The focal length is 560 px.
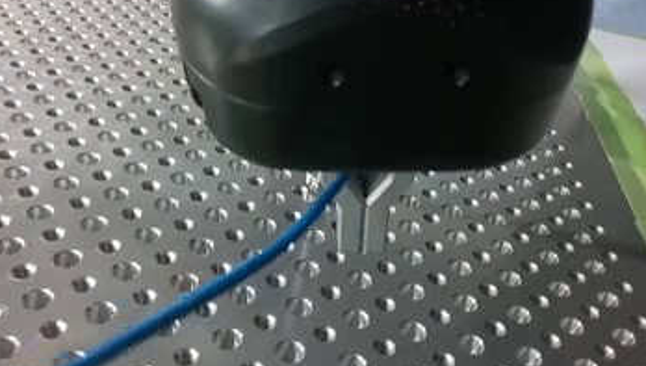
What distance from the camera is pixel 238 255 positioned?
0.678 feet

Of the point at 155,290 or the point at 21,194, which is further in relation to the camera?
the point at 21,194

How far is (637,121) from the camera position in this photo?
0.394 m

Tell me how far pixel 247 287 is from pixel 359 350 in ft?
0.146

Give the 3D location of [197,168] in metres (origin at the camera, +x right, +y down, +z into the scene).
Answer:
(-0.055, -0.007, 0.250)

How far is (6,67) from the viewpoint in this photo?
0.294 meters

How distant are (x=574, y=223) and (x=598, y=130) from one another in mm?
128

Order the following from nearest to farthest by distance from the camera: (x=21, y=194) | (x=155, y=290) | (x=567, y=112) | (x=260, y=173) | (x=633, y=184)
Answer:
1. (x=155, y=290)
2. (x=21, y=194)
3. (x=260, y=173)
4. (x=633, y=184)
5. (x=567, y=112)

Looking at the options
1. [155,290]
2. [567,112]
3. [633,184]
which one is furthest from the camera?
[567,112]

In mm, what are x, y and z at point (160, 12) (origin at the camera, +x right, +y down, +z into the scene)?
(-114, -120, 404)

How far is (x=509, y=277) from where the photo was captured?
22.8 cm

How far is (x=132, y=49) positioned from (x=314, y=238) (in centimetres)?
19.0

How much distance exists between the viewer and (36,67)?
11.82 inches

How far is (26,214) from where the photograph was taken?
20.5 cm

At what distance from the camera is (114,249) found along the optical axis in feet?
0.663

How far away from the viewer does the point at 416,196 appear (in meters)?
0.263

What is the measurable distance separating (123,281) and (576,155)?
263 mm

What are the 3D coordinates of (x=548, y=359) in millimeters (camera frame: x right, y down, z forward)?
(77, 60, 191)

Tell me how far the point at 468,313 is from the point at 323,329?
0.056 m

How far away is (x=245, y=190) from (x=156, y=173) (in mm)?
38

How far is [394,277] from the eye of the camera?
212 millimetres

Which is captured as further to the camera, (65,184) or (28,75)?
(28,75)

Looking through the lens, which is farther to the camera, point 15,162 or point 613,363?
point 15,162
